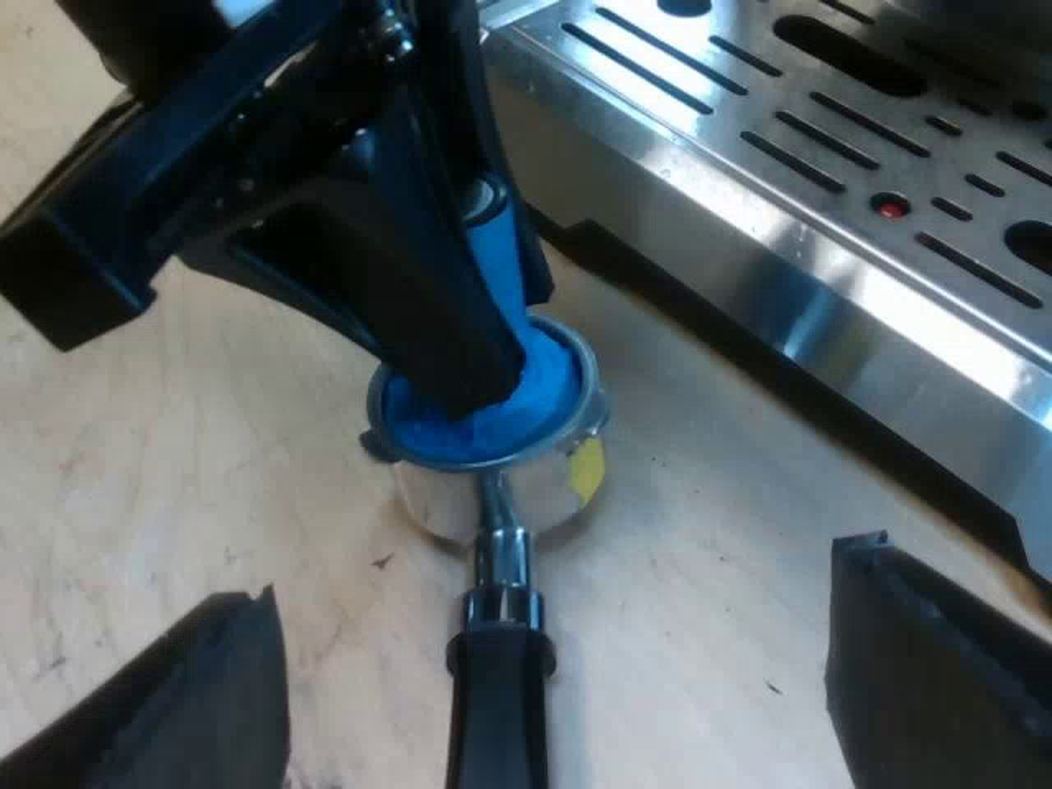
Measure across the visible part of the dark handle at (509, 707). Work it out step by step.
Physical size ≈ 2.0 cm
Endpoints: (452, 707), (543, 707)
Size in the image = 543 − 452 = 91 px
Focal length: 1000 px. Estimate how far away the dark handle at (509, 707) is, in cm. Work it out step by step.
Distance from the camera = focal length × physical size / size in the image = 1000 × 2.0 / 91 = 22.0 cm
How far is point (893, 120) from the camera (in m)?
0.299
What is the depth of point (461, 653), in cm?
23.0
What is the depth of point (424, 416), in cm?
24.4
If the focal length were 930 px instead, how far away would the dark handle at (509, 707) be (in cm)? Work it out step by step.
Distance from the camera = focal length × physical size / size in the image = 930 × 2.0 / 91 = 20.4 cm
